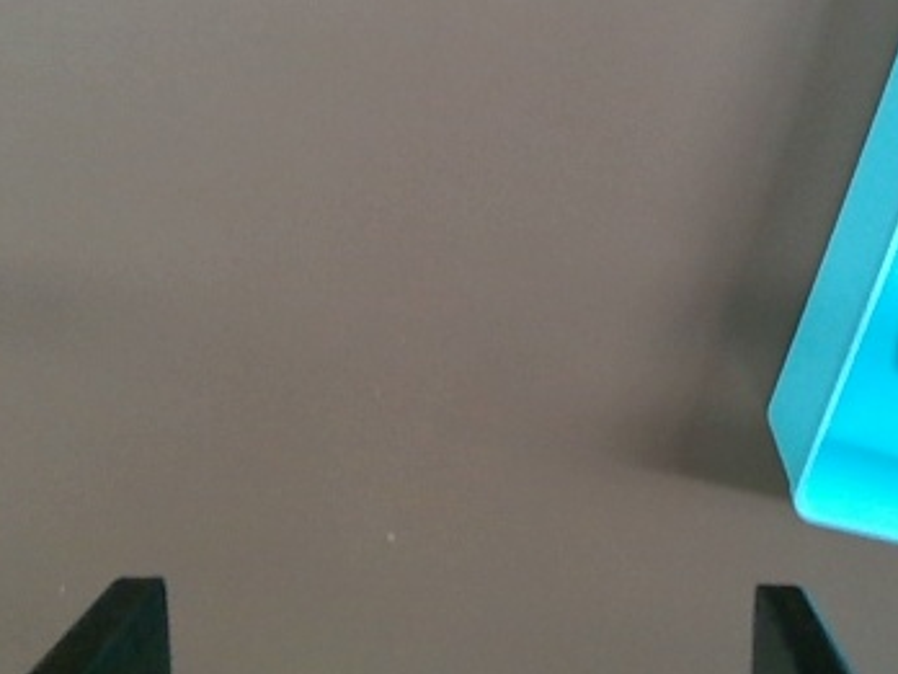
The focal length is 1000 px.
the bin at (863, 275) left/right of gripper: right
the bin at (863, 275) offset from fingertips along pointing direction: 32.4 cm
